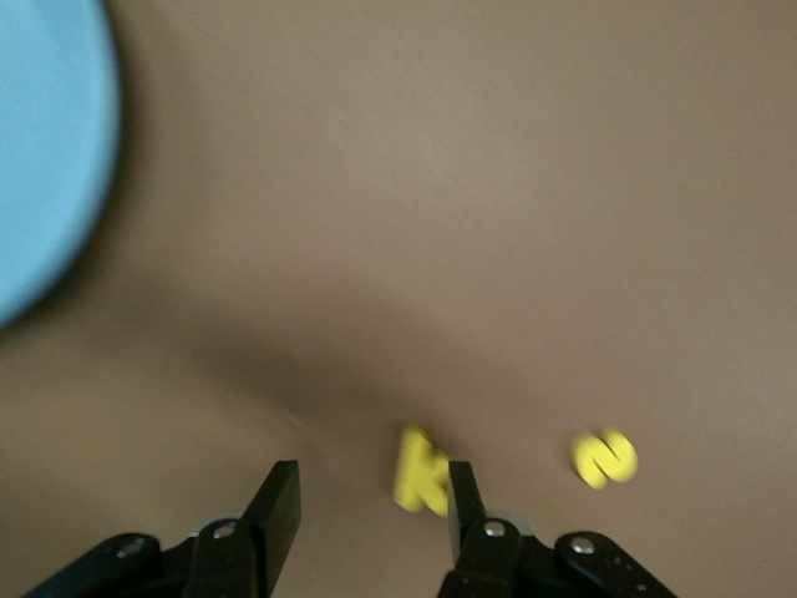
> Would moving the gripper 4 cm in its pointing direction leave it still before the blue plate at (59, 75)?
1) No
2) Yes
1)
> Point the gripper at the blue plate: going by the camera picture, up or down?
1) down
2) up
2)
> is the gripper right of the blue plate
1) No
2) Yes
2)
